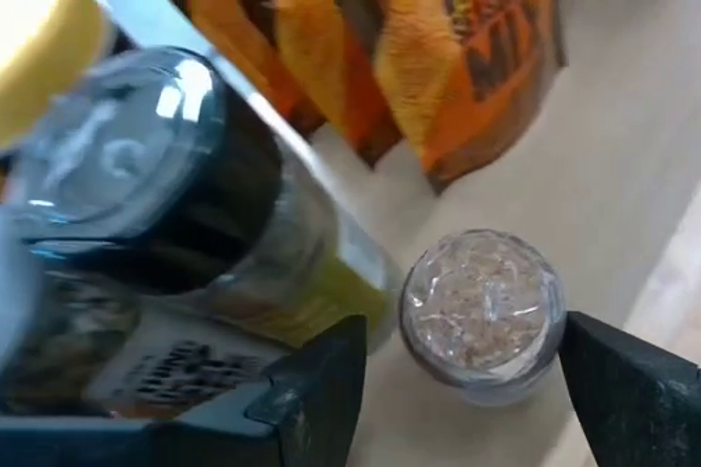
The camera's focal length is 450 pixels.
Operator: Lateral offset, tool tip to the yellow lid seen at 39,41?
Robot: Left 8.7 cm.
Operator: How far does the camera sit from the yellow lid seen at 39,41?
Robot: Around 9.1 cm.
